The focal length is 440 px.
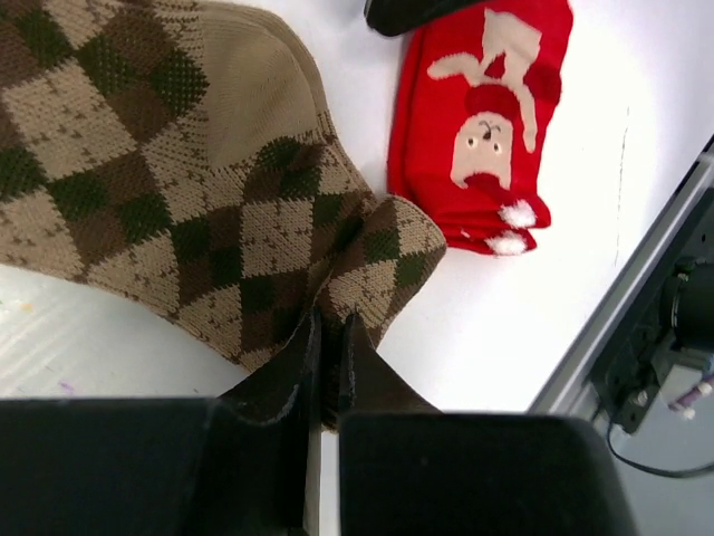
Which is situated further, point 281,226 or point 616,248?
point 616,248

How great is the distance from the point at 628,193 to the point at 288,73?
24.7 cm

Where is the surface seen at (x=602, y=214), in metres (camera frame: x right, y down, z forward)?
(0.155, -0.035, 0.271)

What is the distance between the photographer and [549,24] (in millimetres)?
194

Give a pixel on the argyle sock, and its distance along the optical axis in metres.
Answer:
(167, 168), 0.125 metres

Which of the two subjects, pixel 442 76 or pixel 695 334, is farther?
pixel 695 334

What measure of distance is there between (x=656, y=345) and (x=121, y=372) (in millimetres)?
330

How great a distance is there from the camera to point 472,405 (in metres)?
0.226

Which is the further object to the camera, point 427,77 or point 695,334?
point 695,334

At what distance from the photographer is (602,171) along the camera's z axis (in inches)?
10.48

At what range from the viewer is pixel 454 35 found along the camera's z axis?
0.571ft

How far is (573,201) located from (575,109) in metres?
0.051

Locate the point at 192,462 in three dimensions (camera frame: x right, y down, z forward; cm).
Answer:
(-1.2, 1.4, 3.2)

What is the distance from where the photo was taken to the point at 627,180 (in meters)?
0.282

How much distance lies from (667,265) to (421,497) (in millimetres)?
349

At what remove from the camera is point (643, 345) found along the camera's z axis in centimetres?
29.4

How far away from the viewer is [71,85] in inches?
4.33

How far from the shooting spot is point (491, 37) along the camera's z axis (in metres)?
0.180
